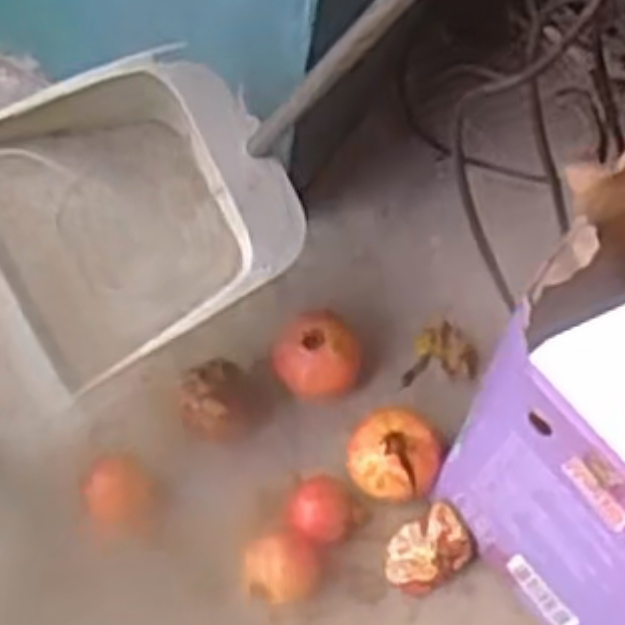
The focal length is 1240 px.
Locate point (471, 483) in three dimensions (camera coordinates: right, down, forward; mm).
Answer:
(144, 156, 1130)

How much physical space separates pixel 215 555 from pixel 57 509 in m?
0.167

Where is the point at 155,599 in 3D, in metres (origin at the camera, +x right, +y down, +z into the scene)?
(-0.157, 0.288, 1.216)

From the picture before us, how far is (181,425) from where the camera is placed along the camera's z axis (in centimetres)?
125.6

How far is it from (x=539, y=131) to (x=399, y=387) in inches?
14.13

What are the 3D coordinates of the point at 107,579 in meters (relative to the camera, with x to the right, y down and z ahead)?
(-0.205, 0.268, 1.214)

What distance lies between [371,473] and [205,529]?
18.6 cm

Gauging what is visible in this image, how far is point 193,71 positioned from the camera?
3.420 ft

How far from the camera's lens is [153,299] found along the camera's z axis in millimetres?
1077

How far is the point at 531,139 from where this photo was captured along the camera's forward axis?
1432 mm

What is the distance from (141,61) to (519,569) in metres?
0.571

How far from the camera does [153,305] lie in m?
1.075

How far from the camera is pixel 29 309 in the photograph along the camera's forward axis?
1.031 metres

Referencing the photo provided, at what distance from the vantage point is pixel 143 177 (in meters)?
1.108

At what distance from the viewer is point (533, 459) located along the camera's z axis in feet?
3.334

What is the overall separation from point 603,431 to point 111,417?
526 millimetres

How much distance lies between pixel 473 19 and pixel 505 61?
0.061 m

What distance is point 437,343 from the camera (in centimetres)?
127.7
